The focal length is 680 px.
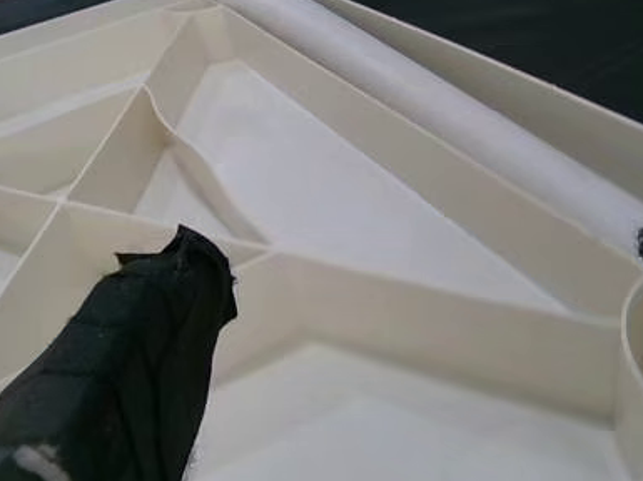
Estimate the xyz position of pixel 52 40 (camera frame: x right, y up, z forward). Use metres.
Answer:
(-0.148, 0.111, 0.388)

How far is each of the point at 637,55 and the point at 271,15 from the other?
0.596 ft

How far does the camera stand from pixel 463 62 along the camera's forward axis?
0.262 m

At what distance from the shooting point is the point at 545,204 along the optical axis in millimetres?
188

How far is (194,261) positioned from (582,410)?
4.12 inches

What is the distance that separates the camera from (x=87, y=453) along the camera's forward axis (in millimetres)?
65

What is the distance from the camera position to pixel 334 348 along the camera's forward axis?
0.633 feet

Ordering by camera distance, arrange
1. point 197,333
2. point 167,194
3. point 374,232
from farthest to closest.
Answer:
1. point 167,194
2. point 374,232
3. point 197,333

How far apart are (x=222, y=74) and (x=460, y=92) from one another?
0.163 meters

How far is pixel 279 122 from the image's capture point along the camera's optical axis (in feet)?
1.012

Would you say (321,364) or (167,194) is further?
(167,194)

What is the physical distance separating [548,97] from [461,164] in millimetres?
43

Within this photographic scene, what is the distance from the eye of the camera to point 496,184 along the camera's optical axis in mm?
200

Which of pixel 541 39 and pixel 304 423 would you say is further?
pixel 541 39

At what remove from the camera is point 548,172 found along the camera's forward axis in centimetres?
19.9

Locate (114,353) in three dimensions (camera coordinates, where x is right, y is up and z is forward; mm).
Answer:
(-20, -11, 70)

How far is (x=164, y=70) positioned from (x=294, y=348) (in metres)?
0.185

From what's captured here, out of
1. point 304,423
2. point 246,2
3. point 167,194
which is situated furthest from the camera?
point 246,2

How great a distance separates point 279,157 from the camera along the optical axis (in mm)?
282

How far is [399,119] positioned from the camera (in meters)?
0.243

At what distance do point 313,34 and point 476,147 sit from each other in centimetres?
12.5

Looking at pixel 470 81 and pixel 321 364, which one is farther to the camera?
pixel 470 81

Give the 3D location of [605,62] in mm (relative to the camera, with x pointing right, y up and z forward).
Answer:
(134, 84, 305)
